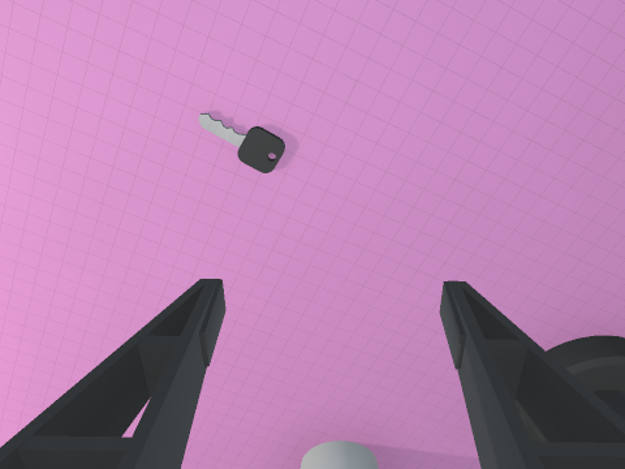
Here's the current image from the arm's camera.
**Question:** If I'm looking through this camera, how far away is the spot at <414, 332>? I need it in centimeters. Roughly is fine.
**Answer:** Around 29 centimeters.

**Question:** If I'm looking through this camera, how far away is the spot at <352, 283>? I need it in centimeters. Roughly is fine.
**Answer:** Around 28 centimeters.

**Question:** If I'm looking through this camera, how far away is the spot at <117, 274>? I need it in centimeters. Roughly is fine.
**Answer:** Around 28 centimeters.

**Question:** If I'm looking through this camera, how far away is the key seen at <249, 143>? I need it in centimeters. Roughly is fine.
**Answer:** Around 24 centimeters.

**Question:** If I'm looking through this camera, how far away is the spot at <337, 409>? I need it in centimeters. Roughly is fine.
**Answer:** Around 33 centimeters.

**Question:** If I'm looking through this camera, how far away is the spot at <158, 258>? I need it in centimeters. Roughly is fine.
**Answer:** Around 27 centimeters.

